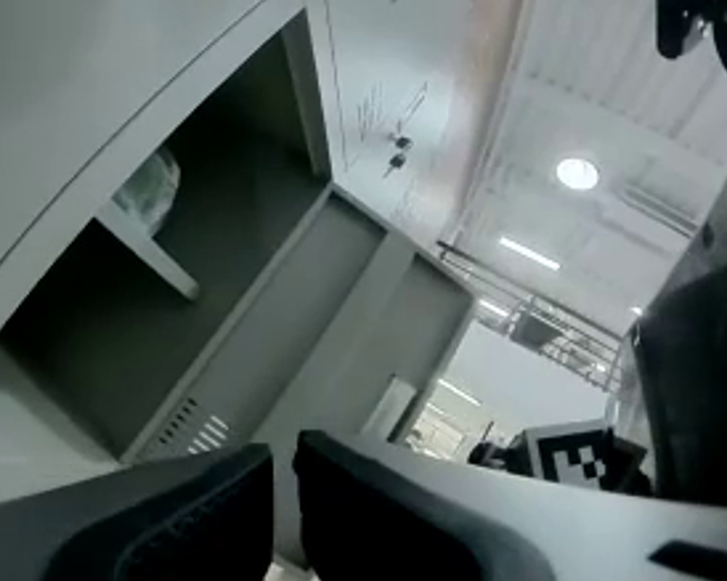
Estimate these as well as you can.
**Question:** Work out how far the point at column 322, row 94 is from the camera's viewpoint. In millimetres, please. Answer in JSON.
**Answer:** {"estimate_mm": 373}

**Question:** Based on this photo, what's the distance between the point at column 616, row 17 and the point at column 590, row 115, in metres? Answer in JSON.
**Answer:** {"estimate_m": 1.139}

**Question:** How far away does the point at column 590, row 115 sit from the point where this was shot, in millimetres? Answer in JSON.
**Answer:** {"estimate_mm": 4050}

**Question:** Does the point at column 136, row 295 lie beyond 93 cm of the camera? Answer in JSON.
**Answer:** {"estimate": false}

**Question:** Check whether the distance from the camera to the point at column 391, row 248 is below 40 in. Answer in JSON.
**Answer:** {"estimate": true}

